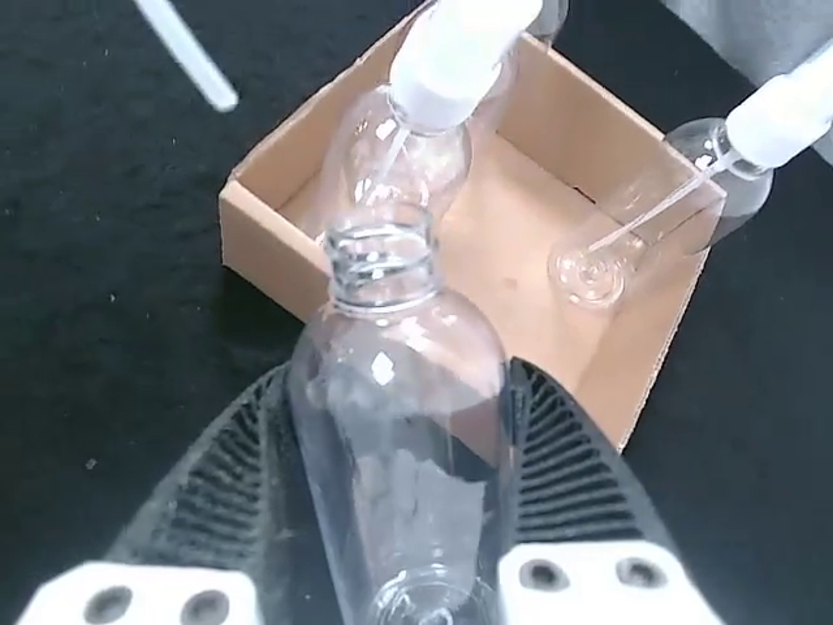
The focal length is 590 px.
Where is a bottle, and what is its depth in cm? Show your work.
Pixel: (397, 380)
Edge pixels: (292, 414), (506, 414)
Apparent span = 506 - 292 = 214 px
Real span: about 4.3 cm
Depth = focal length * real span / apparent span = 590 * 4.3 / 214 = 11.9 cm
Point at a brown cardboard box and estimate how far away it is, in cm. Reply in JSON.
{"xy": [568, 143], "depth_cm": 28.0}
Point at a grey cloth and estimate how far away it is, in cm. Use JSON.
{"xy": [764, 38], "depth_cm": 36.0}
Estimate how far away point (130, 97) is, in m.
0.25
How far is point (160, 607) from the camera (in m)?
0.07
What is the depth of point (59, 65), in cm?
24.5
